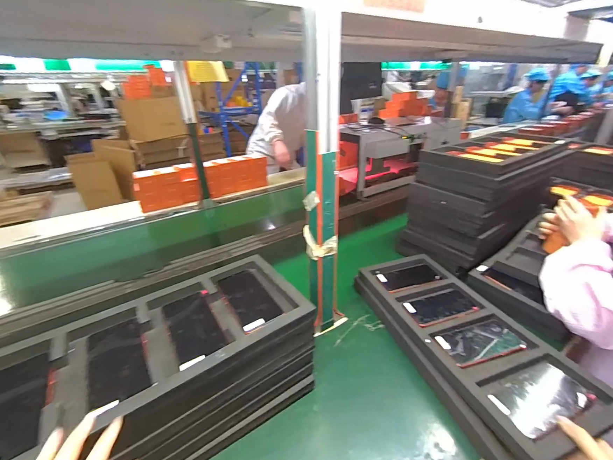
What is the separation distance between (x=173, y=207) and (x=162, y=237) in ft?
0.536

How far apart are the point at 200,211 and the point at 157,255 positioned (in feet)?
1.047

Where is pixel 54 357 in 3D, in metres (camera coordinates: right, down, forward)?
(-0.367, 0.185, 0.406)

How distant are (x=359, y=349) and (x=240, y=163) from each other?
4.066 ft

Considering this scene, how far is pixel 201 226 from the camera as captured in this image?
146.3 centimetres

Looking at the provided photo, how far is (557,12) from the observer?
90.4cm

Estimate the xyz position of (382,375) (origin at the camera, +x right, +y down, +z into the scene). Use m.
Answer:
(0.158, 0.304, 0.583)

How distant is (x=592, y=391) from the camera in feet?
1.528

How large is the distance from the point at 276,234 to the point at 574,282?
83.4 cm

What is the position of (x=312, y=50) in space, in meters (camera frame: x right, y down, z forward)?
(0.009, -0.267, 0.417)

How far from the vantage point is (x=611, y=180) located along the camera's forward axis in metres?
0.894

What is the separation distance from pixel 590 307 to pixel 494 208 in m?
0.369

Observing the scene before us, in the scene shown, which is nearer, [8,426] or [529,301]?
[8,426]

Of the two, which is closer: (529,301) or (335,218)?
(335,218)

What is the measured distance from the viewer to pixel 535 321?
66.6 cm

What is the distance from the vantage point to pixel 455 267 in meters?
0.809

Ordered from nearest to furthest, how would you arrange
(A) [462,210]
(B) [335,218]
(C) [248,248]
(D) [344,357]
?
(B) [335,218] → (D) [344,357] → (A) [462,210] → (C) [248,248]

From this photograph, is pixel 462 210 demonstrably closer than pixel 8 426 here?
No

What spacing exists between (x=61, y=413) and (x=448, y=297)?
0.742m

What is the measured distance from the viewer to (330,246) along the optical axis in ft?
1.874

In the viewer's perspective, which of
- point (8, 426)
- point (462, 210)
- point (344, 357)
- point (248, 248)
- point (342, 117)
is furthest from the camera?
point (342, 117)

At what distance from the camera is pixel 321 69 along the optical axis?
16.48 inches

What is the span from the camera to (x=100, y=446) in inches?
10.68
